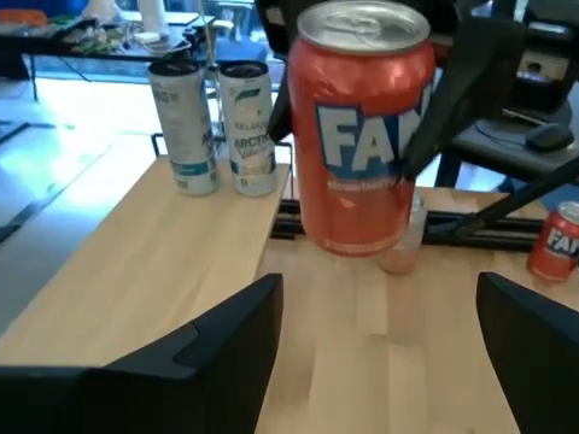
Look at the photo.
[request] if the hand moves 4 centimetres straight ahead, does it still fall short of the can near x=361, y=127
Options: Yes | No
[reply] Yes
